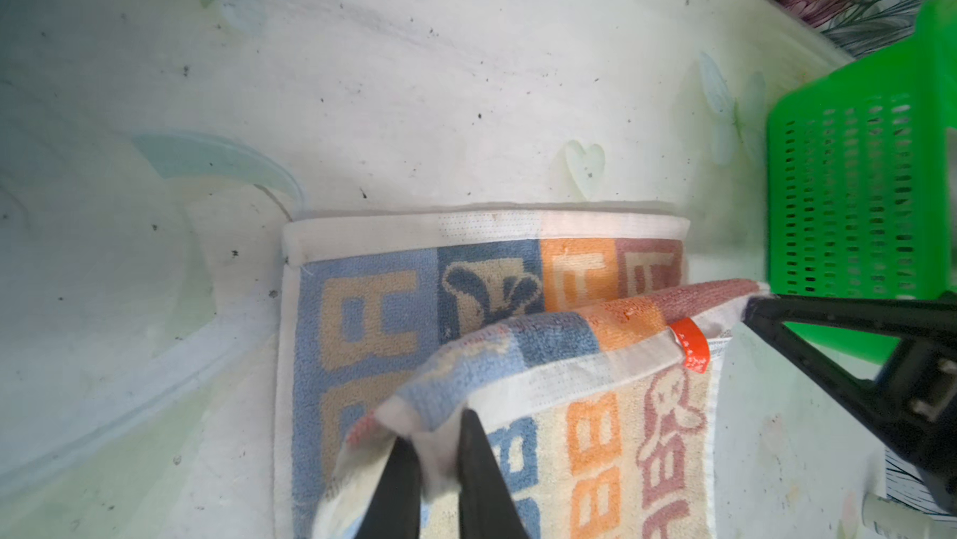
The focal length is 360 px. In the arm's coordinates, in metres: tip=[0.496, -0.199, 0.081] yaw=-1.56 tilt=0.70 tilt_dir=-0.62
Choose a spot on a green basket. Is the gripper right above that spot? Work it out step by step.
Green basket: at (859, 193)
Where the gripper would land: (369, 370)
Error right in the image ≈ 0.335 m
Error up in the image ≈ 0.087 m
Image right, in the arm's axes = (cos(yaw), sin(yaw)) = (cos(-1.56), sin(-1.56)) = (0.011, -1.000)
Image up, in the arm's axes = (-sin(yaw), cos(yaw)) = (1.000, 0.011)
Move = error right × image right + error up × image up = 0.335 × (0.011, -1.000) + 0.087 × (1.000, 0.011) = (0.091, -0.334) m
Goal = tip + move = (0.496, -0.199) + (0.091, -0.334) = (0.587, -0.533) m
Distance to move = √(0.091² + (-0.334)²) = 0.346 m
Lined up (within 0.02 m)? 0.346 ≥ 0.02, so no
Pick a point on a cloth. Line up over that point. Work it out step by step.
Cloth: at (464, 271)
Where the gripper would land: (369, 370)
Error right in the image ≈ 0.046 m
Error up in the image ≈ 0.039 m
Image right, in the arm's axes = (cos(yaw), sin(yaw)) = (cos(-1.56), sin(-1.56)) = (0.011, -1.000)
Image up, in the arm's axes = (-sin(yaw), cos(yaw)) = (1.000, 0.011)
Move = error right × image right + error up × image up = 0.046 × (0.011, -1.000) + 0.039 × (1.000, 0.011) = (0.040, -0.046) m
Goal = tip + move = (0.496, -0.199) + (0.040, -0.046) = (0.536, -0.245) m
Distance to move = √(0.040² + (-0.046)²) = 0.061 m
Lined up before moving (within 0.02 m)? 0.061 ≥ 0.02, so no
